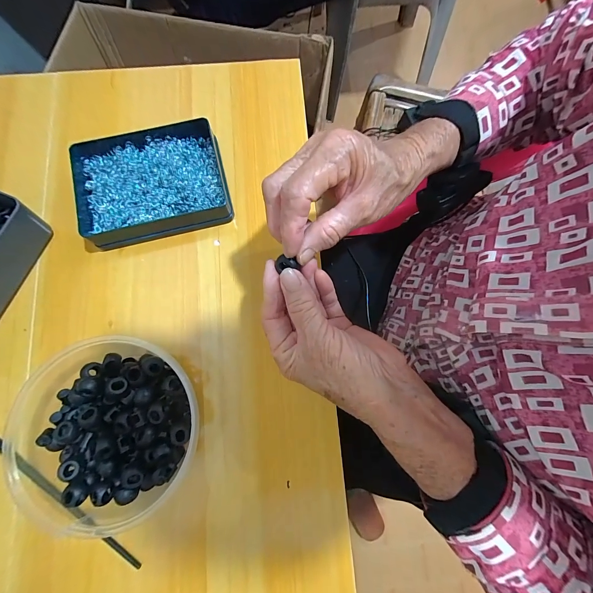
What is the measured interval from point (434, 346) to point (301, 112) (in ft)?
1.023

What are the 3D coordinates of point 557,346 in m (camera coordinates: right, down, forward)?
(0.168, 0.032, 0.186)

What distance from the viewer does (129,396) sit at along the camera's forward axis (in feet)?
0.799

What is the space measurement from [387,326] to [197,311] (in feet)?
0.708

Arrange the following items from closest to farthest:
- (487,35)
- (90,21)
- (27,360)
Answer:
1. (27,360)
2. (90,21)
3. (487,35)

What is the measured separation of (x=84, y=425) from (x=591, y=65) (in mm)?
472

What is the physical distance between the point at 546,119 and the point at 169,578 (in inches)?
20.96

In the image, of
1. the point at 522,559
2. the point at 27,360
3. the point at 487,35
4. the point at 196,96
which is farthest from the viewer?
the point at 487,35

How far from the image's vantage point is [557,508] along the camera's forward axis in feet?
0.661

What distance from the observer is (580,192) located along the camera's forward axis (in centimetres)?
19.2

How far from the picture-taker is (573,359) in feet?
0.582

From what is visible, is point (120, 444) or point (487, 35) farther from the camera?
point (487, 35)

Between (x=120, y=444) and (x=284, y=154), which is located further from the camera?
(x=284, y=154)

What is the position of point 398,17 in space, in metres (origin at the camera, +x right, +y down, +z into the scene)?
(0.349, -0.950, 0.983)

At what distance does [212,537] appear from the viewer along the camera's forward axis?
0.259 meters

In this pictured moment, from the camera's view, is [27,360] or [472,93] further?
[27,360]

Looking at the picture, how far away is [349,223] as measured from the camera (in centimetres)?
20.6

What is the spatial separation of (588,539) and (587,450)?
0.076 meters

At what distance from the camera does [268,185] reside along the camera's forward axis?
19.5cm

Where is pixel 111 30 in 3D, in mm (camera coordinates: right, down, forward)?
(-391, -563, 610)

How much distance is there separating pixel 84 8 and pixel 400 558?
4.516 ft

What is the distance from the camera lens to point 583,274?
0.179m

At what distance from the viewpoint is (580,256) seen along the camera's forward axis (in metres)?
0.182
